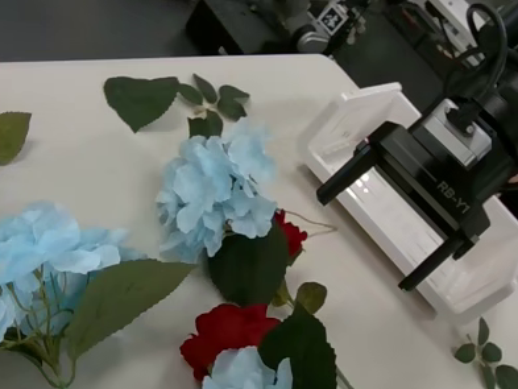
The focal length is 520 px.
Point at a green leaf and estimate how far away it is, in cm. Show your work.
Position in the image: (139, 104)
Opposite edges: (108, 104), (172, 104)
Size in pixels = 172 - 108 = 64 px
True size ≈ 7.2 cm
Depth = focal length · true size / size in pixels = 520 · 7.2 / 64 = 58.5 cm
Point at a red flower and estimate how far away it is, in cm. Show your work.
Position in the image: (218, 330)
Opposite edges: (184, 357), (265, 307)
Size in pixels = √((265 - 184)² + (357 - 307)²) = 95 px
True size ≈ 8.1 cm
Depth = focal length · true size / size in pixels = 520 · 8.1 / 95 = 44.3 cm
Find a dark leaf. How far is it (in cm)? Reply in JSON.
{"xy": [313, 361], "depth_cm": 37.0}
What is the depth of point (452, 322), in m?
0.733
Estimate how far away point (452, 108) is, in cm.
37.3
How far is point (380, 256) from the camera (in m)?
0.775
